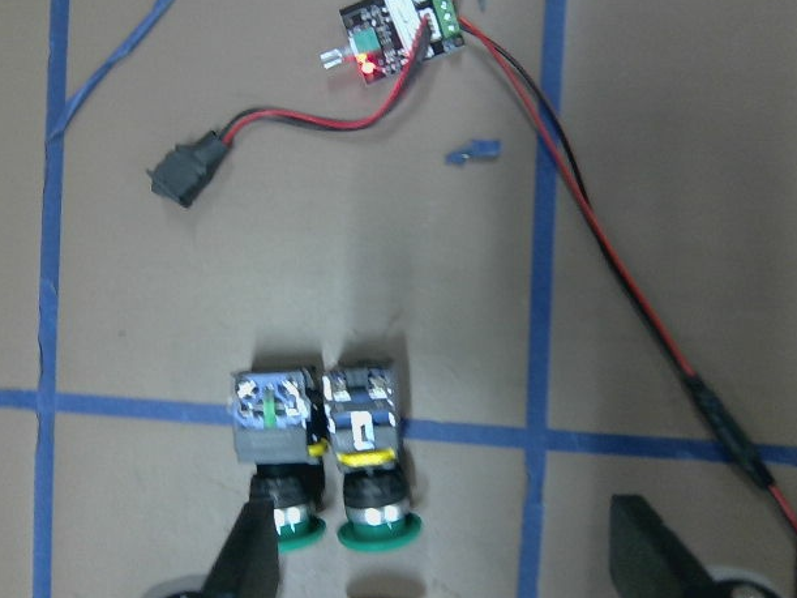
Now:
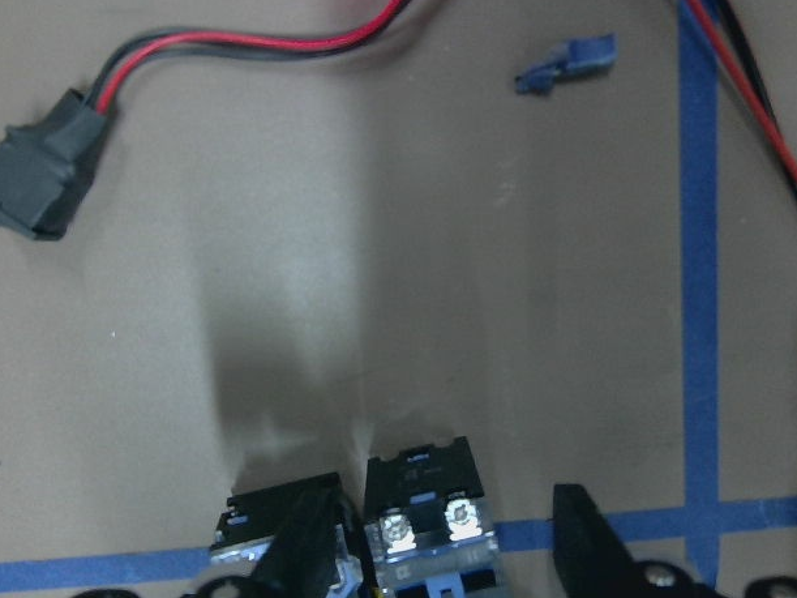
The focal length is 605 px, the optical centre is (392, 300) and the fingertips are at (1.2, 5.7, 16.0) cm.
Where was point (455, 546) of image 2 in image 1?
[371, 398]
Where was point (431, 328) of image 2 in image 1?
[383, 290]
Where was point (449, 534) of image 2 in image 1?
[369, 391]
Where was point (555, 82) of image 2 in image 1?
[465, 162]
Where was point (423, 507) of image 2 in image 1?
[357, 374]
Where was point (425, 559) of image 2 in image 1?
[354, 404]
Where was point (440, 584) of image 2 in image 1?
[359, 421]
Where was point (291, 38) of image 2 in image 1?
[328, 120]
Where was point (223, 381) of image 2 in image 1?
[261, 303]
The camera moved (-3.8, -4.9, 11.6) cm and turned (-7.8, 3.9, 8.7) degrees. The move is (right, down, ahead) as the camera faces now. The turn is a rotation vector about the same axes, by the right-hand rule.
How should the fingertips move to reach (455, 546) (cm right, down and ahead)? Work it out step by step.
Same point in image 1: (371, 398)
Lens distortion: small
Corrected for the turn = (371, 398) rotated by (7.8, -3.9, -8.7) degrees = (339, 320)
Disparity in y = 320 - 546 = -226 px
Pixels from centre = 320 - 300 = 20 px
Depth = (focal length * move down - pixels from centre * move ahead) / disparity = (605 * (-4.9) - 20 * 11.6) / (-226) = (-2964.5 - 232) / (-226) = -3196.5 / (-226) = 14.1 cm
Right of the camera = (x - centre x) * depth / focal length = (455 - 392) * 14.1 / 605 = 1.5 cm
Down from the camera = (y - centre y) * depth / focal length = (546 - 300) * 14.1 / 605 = 5.7 cm
Offset = (right, down, depth) - fingertips = (1.5, 5.7, 14.1) - (1.2, 5.7, 16.0) = (0.3, 0.0, -1.9) cm
Between the fingers? yes
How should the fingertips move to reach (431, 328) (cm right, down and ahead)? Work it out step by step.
Same point in image 1: (383, 290)
Lens distortion: small
Corrected for the turn = (383, 290) rotated by (7.8, -3.9, -8.7) degrees = (334, 212)
Disparity in y = 212 - 328 = -116 px
Pixels from centre = 212 - 300 = -88 px
Depth = (focal length * move down - pixels from centre * move ahead) / disparity = (605 * (-4.9) - (-88) * 11.6) / (-116) = (-2964.5 - (-1020.8)) / (-116) = -1943.7 / (-116) = 16.8 cm
Right of the camera = (x - centre x) * depth / focal length = (431 - 392) * 16.8 / 605 = 1.1 cm
Down from the camera = (y - centre y) * depth / focal length = (328 - 300) * 16.8 / 605 = 0.8 cm
Offset = (right, down, depth) - fingertips = (1.1, 0.8, 16.8) - (1.2, 5.7, 16.0) = (-0.1, -4.9, 0.8) cm
Between the fingers? no
